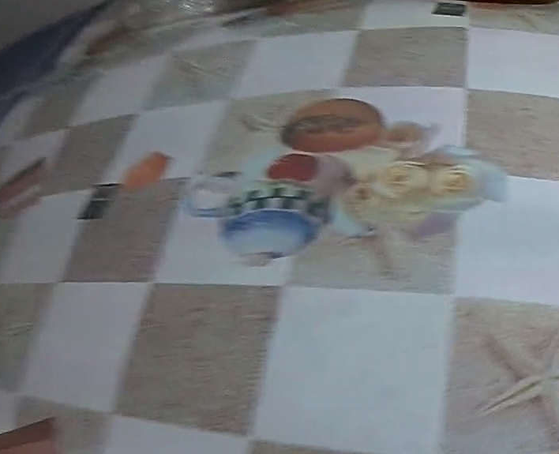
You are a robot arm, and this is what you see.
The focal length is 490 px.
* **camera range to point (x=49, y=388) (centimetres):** 21
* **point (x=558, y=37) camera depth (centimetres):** 25
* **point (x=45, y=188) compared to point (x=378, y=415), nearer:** point (x=378, y=415)
